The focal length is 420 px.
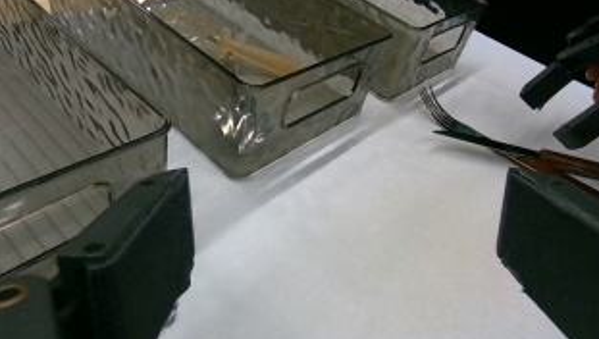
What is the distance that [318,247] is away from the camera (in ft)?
0.843

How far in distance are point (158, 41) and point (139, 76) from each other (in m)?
0.048

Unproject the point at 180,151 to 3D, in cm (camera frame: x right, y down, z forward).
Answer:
(-8.2, -1.3, 29.2)

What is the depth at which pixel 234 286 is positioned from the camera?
22.8cm

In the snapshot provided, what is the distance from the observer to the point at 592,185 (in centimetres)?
35.9

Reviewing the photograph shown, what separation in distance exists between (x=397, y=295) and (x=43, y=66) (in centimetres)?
27.3

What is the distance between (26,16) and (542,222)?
1.012 feet

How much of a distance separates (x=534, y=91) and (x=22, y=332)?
411 millimetres

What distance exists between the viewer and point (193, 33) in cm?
40.7

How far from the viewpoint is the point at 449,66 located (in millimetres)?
461

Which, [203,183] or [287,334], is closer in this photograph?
[287,334]

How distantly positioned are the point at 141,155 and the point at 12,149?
129mm

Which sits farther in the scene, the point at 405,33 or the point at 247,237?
the point at 405,33

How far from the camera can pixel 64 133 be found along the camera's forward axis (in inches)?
10.96

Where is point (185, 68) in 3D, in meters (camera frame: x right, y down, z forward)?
(-0.071, -0.063, 0.261)

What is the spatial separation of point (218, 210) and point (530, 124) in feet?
1.108

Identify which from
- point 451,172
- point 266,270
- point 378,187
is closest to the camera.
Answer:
point 266,270

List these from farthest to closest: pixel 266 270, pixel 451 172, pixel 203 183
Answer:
pixel 451 172 > pixel 203 183 > pixel 266 270

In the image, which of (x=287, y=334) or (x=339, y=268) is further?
(x=339, y=268)

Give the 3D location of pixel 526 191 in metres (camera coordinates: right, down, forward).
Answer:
(0.047, 0.005, 0.084)

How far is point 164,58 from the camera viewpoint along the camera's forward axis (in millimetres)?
274

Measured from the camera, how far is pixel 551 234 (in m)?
0.078

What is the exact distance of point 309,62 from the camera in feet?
1.278
